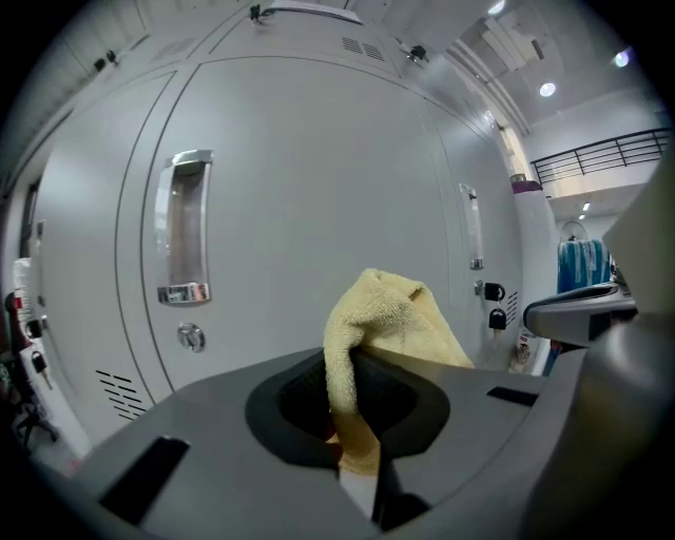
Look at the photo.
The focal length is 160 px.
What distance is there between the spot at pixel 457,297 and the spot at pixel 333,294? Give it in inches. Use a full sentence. The segment joining the spot at pixel 457,297 and the spot at pixel 333,294 has a length of 6 inches.
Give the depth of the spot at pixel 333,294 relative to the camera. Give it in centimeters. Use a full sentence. In this image, the depth of the spot at pixel 333,294 is roughly 11 centimeters.
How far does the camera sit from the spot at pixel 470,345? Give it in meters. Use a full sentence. Measured from the camera, the spot at pixel 470,345 is 0.17 meters away.
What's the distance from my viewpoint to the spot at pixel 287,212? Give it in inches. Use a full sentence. In this image, the depth of the spot at pixel 287,212 is roughly 4 inches.
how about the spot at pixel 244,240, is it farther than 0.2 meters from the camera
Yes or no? No.
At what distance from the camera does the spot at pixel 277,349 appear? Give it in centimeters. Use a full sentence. The range from the camera to the spot at pixel 277,349 is 10 centimeters.
